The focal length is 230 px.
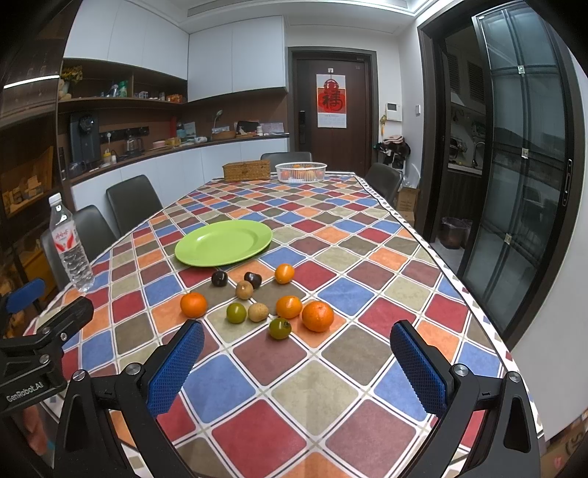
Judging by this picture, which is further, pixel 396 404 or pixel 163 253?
pixel 163 253

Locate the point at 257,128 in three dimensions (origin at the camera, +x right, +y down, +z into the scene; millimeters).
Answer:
(-422, -1307, 2085)

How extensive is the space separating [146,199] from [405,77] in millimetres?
2618

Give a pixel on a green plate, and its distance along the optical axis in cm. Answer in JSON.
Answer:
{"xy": [223, 243], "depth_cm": 49.1}

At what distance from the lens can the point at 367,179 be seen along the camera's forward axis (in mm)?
1033

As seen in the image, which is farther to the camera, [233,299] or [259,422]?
[233,299]

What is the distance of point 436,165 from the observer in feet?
5.505

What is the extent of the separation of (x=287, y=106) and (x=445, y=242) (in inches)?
84.04

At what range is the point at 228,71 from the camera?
1593 millimetres

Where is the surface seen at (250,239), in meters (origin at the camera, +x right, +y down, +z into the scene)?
(-0.105, -0.031, 0.501)

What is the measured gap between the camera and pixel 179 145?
1928mm

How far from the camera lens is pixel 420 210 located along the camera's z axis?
6.392 feet

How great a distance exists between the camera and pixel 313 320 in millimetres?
263

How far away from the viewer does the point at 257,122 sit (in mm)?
2079

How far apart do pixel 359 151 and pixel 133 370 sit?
276.4cm

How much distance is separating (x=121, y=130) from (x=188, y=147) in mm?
689

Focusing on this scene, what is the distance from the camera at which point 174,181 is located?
1.572m

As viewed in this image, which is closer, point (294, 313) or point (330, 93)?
point (294, 313)
